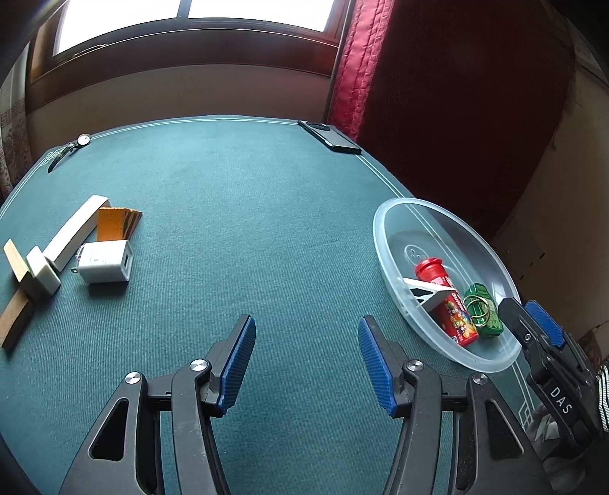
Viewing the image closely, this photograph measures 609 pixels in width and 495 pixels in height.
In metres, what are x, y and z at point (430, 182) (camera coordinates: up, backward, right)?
(0.250, -0.671, 0.417)

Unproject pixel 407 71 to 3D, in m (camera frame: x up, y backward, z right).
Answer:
(0.424, -0.367, 0.232)

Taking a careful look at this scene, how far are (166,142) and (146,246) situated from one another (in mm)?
236

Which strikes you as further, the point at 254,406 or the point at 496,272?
the point at 496,272

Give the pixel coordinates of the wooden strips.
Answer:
[15,316]

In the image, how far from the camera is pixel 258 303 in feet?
0.538

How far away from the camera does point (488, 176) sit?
79.3 cm

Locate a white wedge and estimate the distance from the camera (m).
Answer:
(428,293), 0.166 m

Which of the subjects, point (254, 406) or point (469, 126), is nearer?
point (254, 406)

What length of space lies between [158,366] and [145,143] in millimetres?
356

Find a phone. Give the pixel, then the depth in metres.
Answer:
(329, 136), 0.437 metres

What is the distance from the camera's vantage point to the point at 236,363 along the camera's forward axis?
0.277ft

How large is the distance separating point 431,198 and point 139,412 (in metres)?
0.894

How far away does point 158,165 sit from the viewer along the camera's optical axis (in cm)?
25.0

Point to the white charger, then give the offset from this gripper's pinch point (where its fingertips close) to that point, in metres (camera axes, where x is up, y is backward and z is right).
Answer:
(105, 262), offset (0.032, 0.007, -0.144)

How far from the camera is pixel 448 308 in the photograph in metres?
0.172

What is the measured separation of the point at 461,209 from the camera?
88.9 cm

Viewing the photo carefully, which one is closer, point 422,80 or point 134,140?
point 134,140

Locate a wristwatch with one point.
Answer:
(70, 147)

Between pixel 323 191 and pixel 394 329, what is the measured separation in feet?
0.616

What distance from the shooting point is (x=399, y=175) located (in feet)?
1.971

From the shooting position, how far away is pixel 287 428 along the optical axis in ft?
0.365
